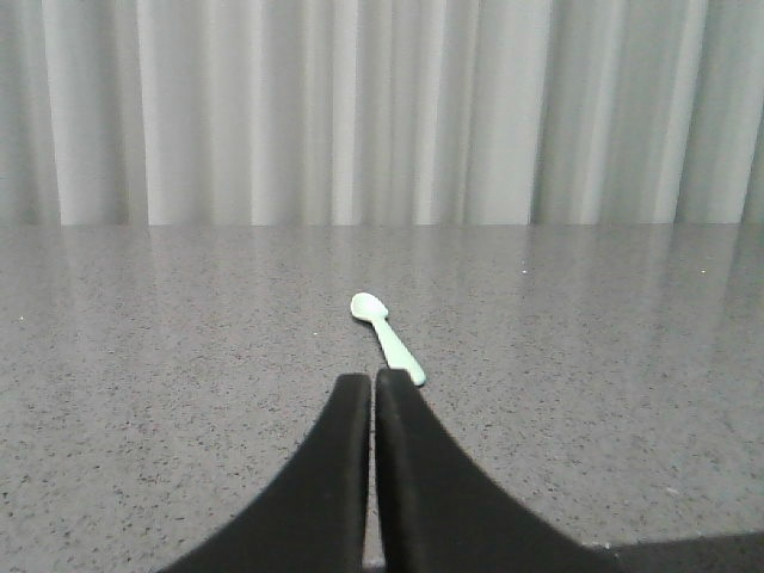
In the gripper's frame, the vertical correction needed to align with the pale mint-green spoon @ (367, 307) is 0.16 m down.
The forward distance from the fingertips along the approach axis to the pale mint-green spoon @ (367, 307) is 0.37 m.
